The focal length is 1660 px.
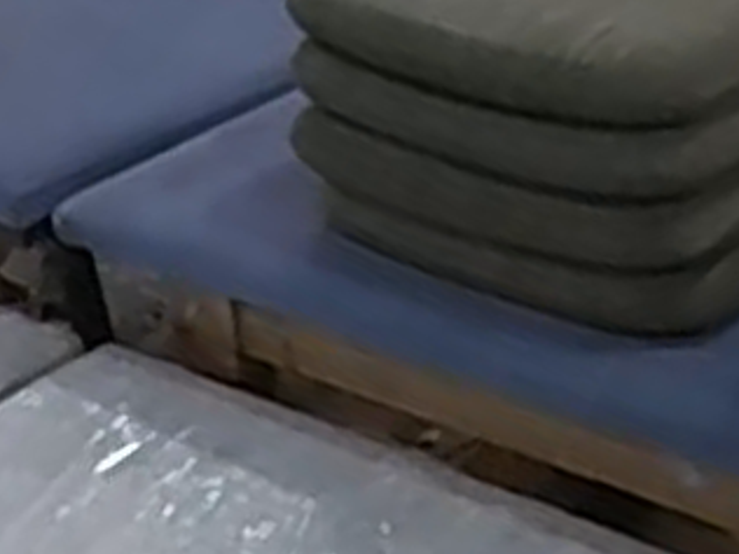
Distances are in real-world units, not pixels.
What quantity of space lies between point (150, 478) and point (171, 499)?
0.038m

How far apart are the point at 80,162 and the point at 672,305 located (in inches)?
27.69

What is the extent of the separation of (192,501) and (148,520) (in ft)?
0.146

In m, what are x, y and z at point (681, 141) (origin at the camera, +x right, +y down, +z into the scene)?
(0.241, -0.105, 1.285)

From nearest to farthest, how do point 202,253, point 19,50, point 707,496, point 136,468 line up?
point 707,496, point 136,468, point 202,253, point 19,50

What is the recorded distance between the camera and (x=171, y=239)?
1.724 m

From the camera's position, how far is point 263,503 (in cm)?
143.5

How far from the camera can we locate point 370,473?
1456 millimetres

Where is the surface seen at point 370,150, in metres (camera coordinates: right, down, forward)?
(0.001, -0.112, 1.484)

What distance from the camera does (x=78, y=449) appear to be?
152.6 cm

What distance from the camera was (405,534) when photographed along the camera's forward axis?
4.493 feet

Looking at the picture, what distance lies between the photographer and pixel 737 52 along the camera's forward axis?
1.294m

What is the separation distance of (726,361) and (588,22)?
29.7cm

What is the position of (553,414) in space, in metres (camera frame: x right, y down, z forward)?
(0.162, 0.122, 1.461)

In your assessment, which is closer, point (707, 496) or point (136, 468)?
point (707, 496)

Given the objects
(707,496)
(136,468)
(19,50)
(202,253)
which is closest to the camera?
(707,496)

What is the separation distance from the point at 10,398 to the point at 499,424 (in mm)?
482

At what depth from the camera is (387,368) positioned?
5.255ft

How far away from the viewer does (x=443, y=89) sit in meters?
1.397

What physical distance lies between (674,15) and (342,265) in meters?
0.430

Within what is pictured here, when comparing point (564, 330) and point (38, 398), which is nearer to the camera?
point (564, 330)

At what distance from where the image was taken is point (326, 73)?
1.503 m

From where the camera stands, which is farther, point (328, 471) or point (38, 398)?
point (38, 398)
